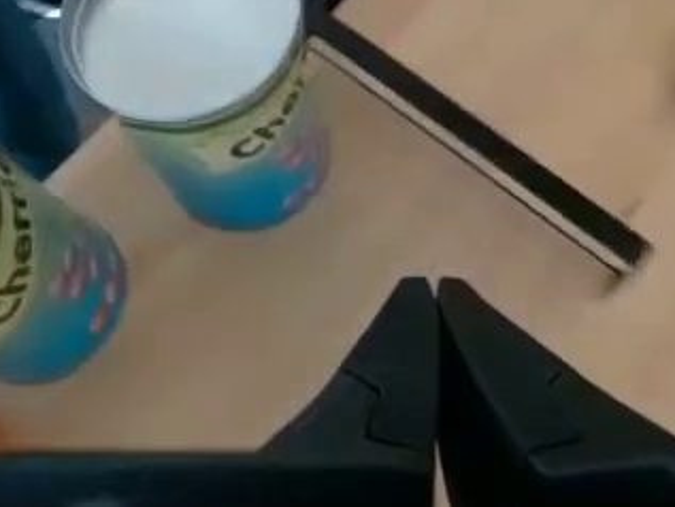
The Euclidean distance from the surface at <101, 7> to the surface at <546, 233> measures 17.0 cm.
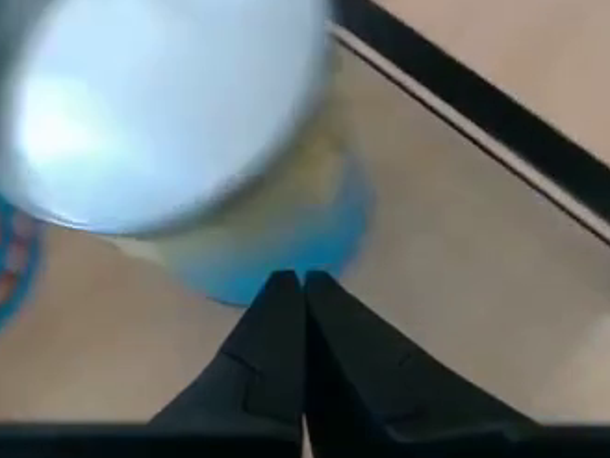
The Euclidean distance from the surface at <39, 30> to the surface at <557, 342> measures 14.6 cm.
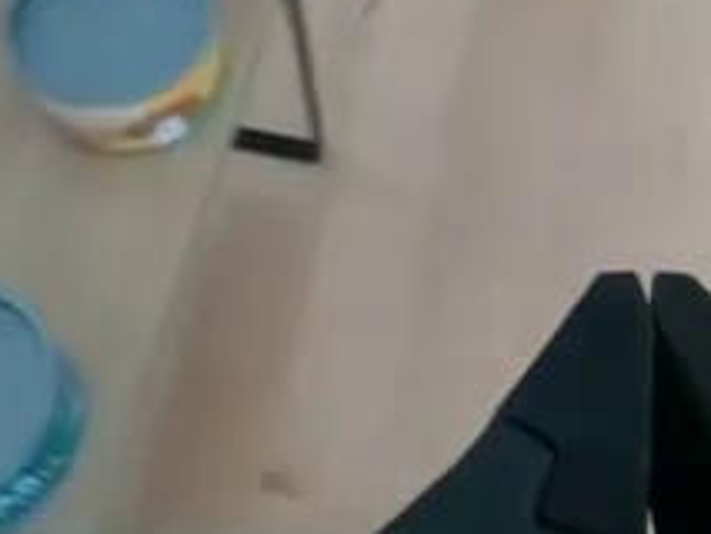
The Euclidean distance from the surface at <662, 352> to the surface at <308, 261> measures 42.5 cm.
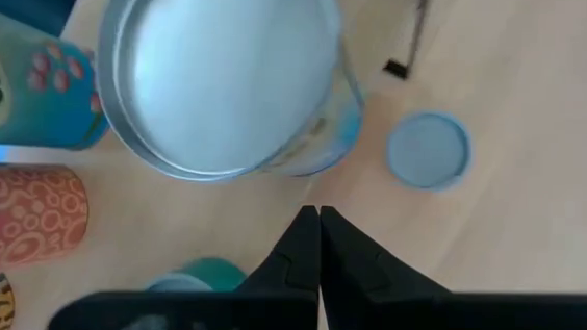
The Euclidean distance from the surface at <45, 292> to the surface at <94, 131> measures 11.4 cm.
